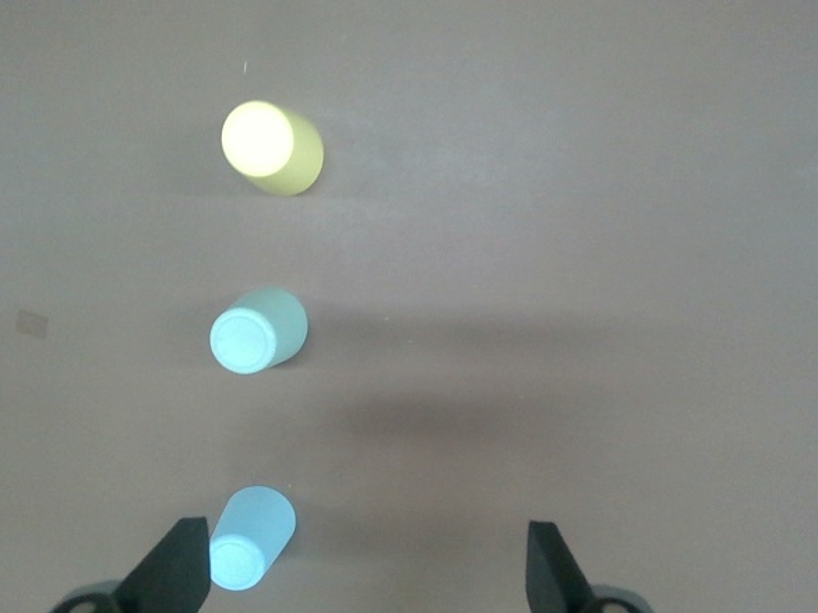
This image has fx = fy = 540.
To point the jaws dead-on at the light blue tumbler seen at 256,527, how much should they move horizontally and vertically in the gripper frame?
13.0 cm left; 15.7 cm down

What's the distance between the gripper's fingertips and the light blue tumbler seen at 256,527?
38.5 cm

